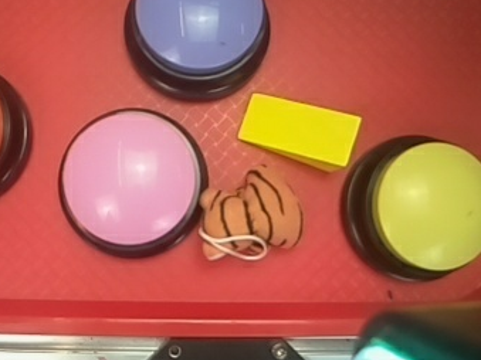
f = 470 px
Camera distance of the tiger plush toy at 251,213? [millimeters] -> That's 259 mm.
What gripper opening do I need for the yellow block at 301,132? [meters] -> Best guess: 0.033 m.
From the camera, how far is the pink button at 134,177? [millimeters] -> The pink button at 134,177 sits about 261 mm away.
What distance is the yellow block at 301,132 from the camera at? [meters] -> I'd estimate 0.279 m.
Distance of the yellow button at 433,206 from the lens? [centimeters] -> Somewhere near 25.9 cm.
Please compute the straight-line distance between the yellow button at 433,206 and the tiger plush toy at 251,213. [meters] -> Best guess: 0.103 m.
